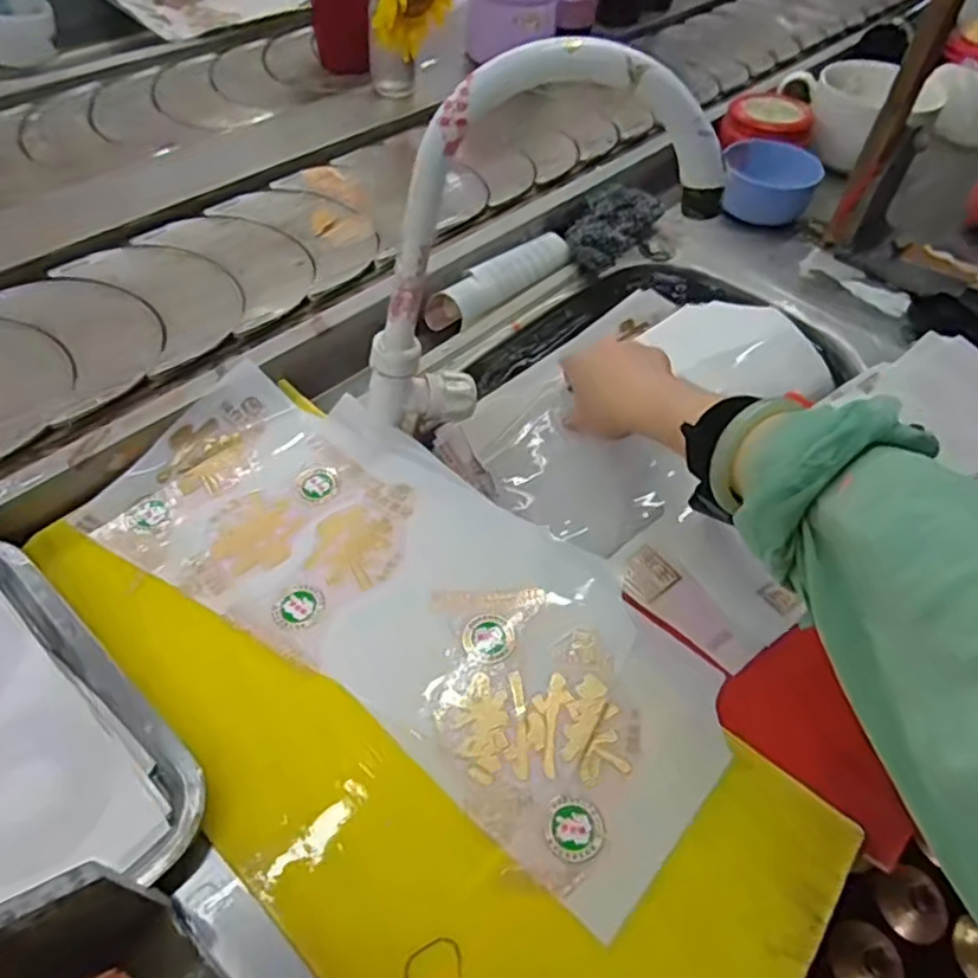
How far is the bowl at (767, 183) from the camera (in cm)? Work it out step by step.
Endpoints: (724, 174), (825, 174)
Real size ≈ 11.5 cm
Size in the image = 825 - 724 = 101 px
Focal length ≈ 680 px
Distance = focal length · real size / size in the image = 680 · 11.5 / 101 = 77.4 cm
